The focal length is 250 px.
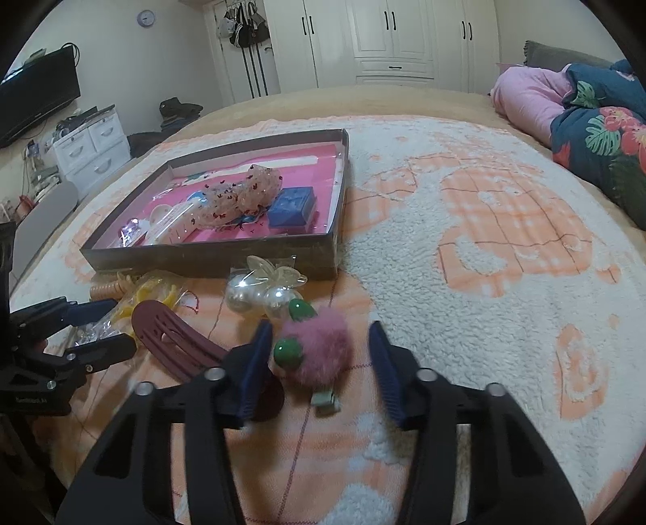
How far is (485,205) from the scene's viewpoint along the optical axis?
199 millimetres

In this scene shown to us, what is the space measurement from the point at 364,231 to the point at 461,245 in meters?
0.078

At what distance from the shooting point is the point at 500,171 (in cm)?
24.6

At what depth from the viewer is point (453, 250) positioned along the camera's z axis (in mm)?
163

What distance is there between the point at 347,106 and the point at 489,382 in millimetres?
770

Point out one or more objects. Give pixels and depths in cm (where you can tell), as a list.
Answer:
- pink pom-pom clip (319, 355): 10.0 cm
- TV (36, 97)

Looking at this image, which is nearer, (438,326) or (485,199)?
(438,326)

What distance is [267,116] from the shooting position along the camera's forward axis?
64.9 cm

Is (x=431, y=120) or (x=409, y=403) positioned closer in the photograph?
(x=409, y=403)

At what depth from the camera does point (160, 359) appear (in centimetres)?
12.2

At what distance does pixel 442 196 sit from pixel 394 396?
0.203m

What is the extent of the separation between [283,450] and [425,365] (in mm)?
79

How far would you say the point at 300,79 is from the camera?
2008 millimetres

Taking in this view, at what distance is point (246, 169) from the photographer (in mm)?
318

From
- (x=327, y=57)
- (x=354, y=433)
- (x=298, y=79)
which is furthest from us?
(x=298, y=79)

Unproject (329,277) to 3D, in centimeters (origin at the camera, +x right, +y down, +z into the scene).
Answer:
(0.6, 0.8, 16.5)

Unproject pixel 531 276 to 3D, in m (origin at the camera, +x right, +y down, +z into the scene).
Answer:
(0.156, 0.008, 0.133)

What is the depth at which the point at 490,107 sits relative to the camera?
2.476 ft
